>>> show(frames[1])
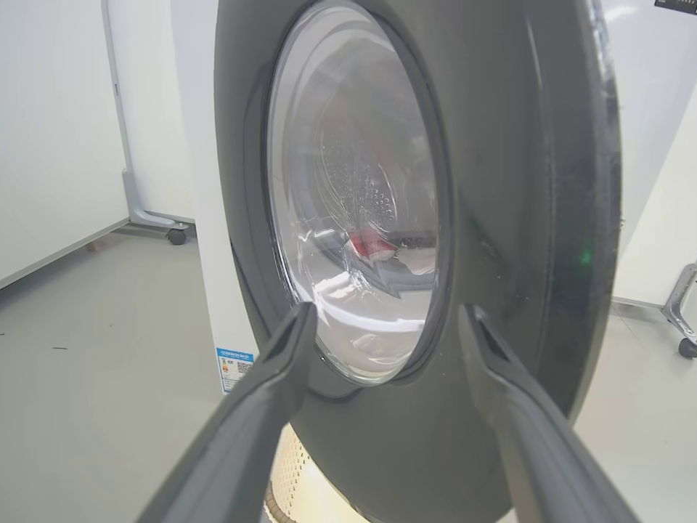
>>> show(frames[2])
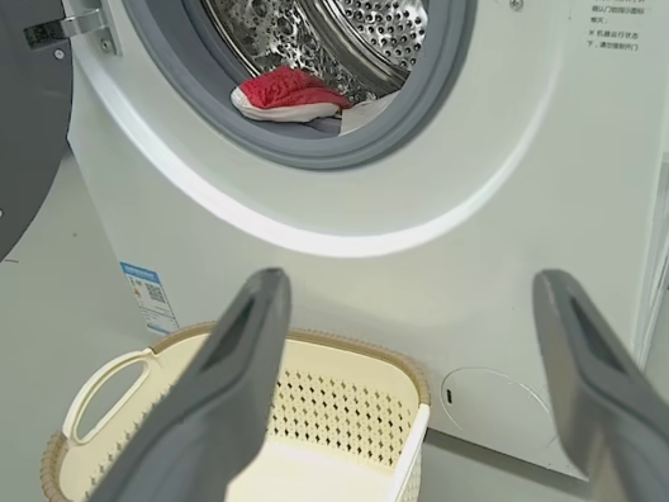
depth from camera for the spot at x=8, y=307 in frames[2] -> about 953 mm
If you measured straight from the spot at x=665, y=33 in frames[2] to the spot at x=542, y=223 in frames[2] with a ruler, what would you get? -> about 141 mm
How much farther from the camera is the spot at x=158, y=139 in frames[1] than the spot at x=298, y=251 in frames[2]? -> 636 mm
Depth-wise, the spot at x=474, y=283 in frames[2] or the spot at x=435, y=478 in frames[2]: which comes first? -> the spot at x=474, y=283 in frames[2]
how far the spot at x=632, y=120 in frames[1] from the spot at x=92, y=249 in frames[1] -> about 1385 mm
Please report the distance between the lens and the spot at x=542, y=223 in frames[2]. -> about 422 mm
